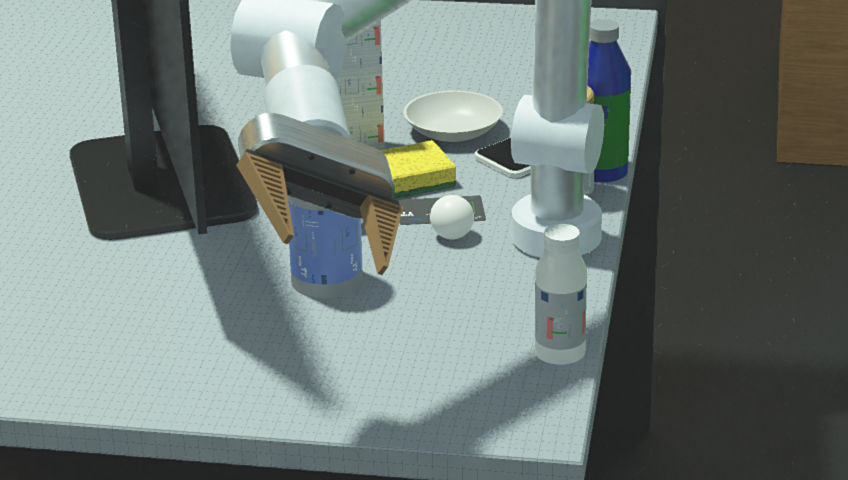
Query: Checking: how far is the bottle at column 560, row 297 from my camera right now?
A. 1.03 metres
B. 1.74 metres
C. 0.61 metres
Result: B
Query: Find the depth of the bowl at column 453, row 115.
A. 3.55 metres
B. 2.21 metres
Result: B
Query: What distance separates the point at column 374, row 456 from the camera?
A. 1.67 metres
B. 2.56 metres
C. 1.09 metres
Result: A
